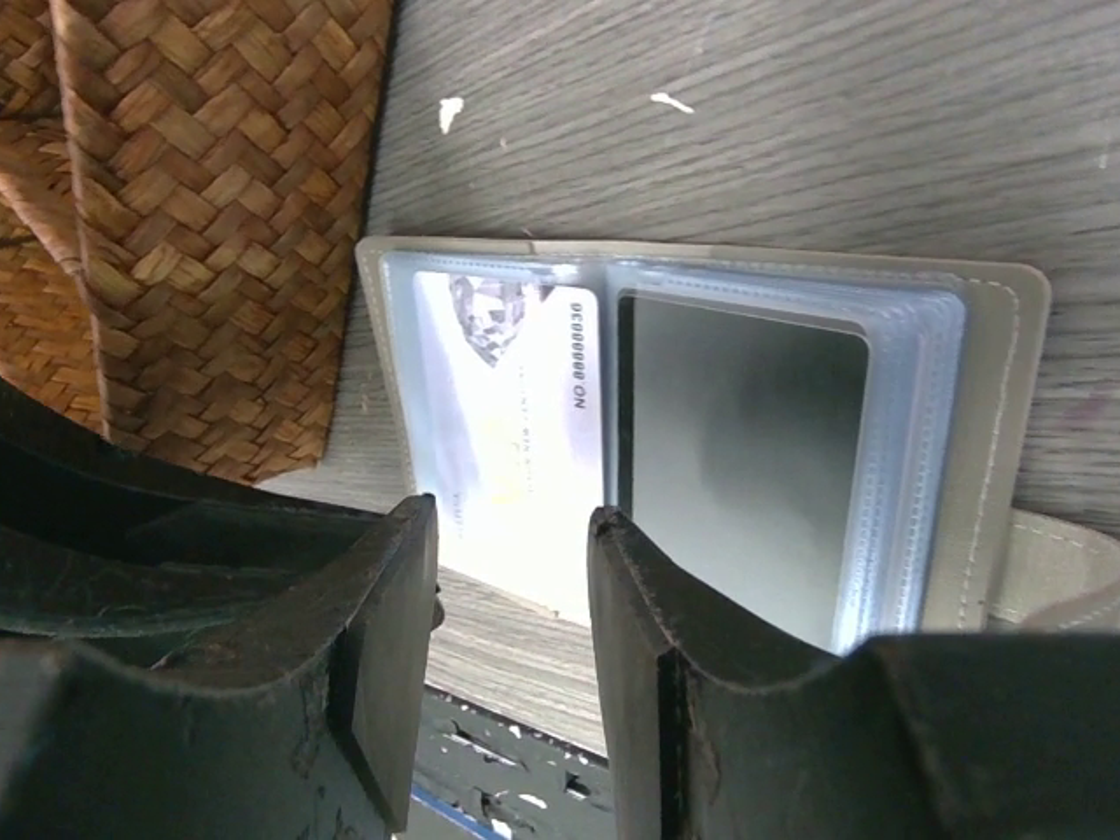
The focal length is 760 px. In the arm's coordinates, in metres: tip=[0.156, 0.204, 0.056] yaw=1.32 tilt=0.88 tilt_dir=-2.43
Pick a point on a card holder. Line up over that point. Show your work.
Card holder: at (949, 315)
Where the gripper would land: (616, 465)
Offset right in the picture ≈ 0.059 m
Offset up in the picture ≈ 0.046 m
Picture right, in the arm's axes = (cos(yaw), sin(yaw)) = (cos(1.32), sin(1.32)) = (0.248, 0.969)
Picture up, in the arm's axes = (-sin(yaw), cos(yaw)) = (-0.969, 0.248)
Move = offset right × picture right + offset up × picture up = 0.059 × (0.248, 0.969) + 0.046 × (-0.969, 0.248) = (-0.030, 0.069) m
Target = tip + move = (0.156, 0.204) + (-0.030, 0.069) = (0.126, 0.273) m
Distance to move = √((-0.030)² + 0.069²) = 0.075 m
Lined up before moving (within 0.02 m)? 0.075 ≥ 0.02, so no
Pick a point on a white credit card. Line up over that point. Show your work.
White credit card: at (510, 342)
Where the gripper would land: (616, 465)
Offset right in the picture ≈ -0.030 m
Offset up in the picture ≈ 0.023 m
Picture right, in the arm's axes = (cos(yaw), sin(yaw)) = (cos(1.32), sin(1.32)) = (0.248, 0.969)
Picture up, in the arm's axes = (-sin(yaw), cos(yaw)) = (-0.969, 0.248)
Move = offset right × picture right + offset up × picture up = -0.030 × (0.248, 0.969) + 0.023 × (-0.969, 0.248) = (-0.030, -0.023) m
Target = tip + move = (0.156, 0.204) + (-0.030, -0.023) = (0.126, 0.181) m
Distance to move = √((-0.030)² + (-0.023)²) = 0.038 m
Lined up before moving (within 0.02 m)? 0.038 ≥ 0.02, so no
